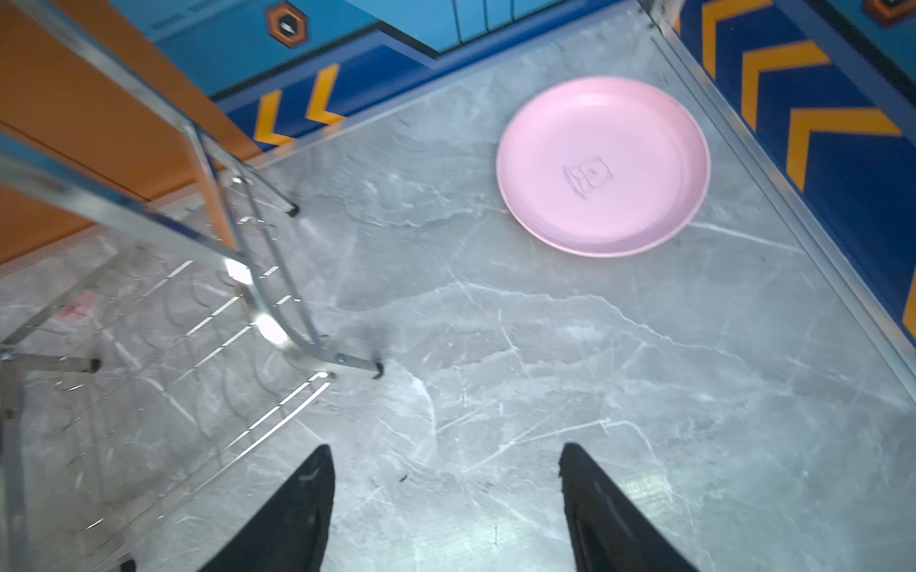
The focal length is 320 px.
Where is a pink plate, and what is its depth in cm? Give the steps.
Pixel: (602, 158)
Endpoints: (603, 76), (603, 256)
Apparent size = 256 - 76 = 180 px
True size ≈ 18.9 cm
Depth = focal length × true size / apparent size = 320 × 18.9 / 180 = 33.6 cm
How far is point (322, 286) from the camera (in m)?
0.376
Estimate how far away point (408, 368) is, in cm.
32.8
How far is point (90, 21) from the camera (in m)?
0.310
